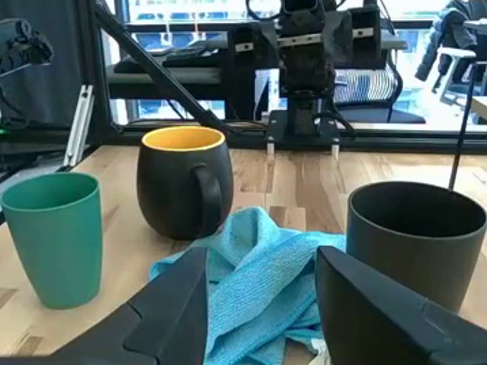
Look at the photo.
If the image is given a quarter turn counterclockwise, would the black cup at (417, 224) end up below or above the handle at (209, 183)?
above

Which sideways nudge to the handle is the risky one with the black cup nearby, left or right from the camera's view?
right

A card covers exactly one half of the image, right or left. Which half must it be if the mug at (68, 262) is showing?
right

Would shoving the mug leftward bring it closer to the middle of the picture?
no

